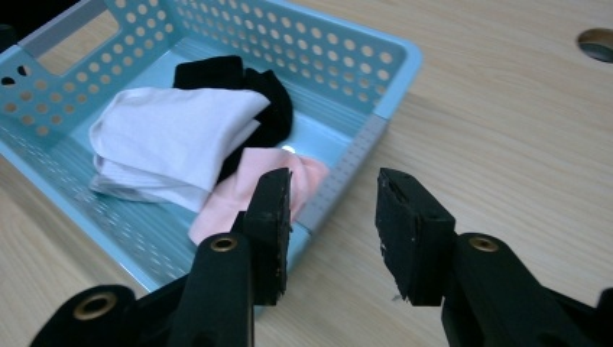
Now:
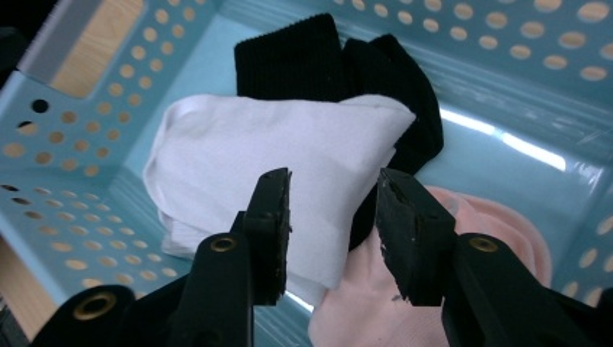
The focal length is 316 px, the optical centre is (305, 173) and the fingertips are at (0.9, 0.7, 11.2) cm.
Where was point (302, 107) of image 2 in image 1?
[208, 91]
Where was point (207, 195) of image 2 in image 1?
[136, 142]
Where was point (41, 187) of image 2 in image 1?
[2, 126]
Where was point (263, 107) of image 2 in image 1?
[185, 92]
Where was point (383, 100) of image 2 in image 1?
[253, 91]
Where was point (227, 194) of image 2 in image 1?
[151, 140]
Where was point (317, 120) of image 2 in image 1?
[214, 98]
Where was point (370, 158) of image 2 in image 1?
[241, 121]
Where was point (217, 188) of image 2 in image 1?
[144, 136]
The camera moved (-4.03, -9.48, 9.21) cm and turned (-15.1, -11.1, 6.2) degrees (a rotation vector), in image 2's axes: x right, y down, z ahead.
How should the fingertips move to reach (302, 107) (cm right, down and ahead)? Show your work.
Same point in image 1: (208, 91)
Lens distortion: small
Corrected for the turn = (208, 91) rotated by (15.1, 11.1, -6.2) degrees = (252, 8)
Shift in y = 8 - 107 = -99 px
Pixels from centre = 8 - 173 = -165 px
Depth = (focal length * move down - pixels from centre * move ahead) / shift = (316 * (-9.48) - (-165) * 9.21) / (-99) = (-2995.68 - (-1519.65)) / (-99) = -1476.03 / (-99) = 14.9 cm
Right of the camera = (x - centre x) * depth / focal length = (302 - 305) * 14.9 / 316 = -0.1 cm
Down from the camera = (y - centre y) * depth / focal length = (107 - 173) * 14.9 / 316 = -3.1 cm
From the fingertips = (right, down, depth) - fingertips = (-0.1, -3.1, 14.9) - (0.9, 0.7, 11.2) = (-1.0, -3.8, 3.7) cm
Would the fingertips close on that exact spot? no
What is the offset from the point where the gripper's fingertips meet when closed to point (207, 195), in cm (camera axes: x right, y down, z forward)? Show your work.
Same point in image 1: (136, 142)
Lens distortion: small
Corrected for the turn = (136, 142) rotated by (15.1, 11.1, -6.2) degrees = (195, 75)
Shift in y = 75 - 195 = -120 px
Pixels from centre = 75 - 173 = -98 px
Depth = (focal length * move down - pixels from centre * move ahead) / shift = (316 * (-9.48) - (-98) * 9.21) / (-120) = (-2995.68 - (-902.58)) / (-120) = -2093.1 / (-120) = 17.4 cm
Right of the camera = (x - centre x) * depth / focal length = (207 - 305) * 17.4 / 316 = -5.4 cm
Down from the camera = (y - centre y) * depth / focal length = (195 - 173) * 17.4 / 316 = 1.2 cm
From the fingertips = (right, down, depth) - fingertips = (-5.4, 1.2, 17.4) - (0.9, 0.7, 11.2) = (-6.3, 0.5, 6.2) cm
Would the fingertips close on that exact spot? no
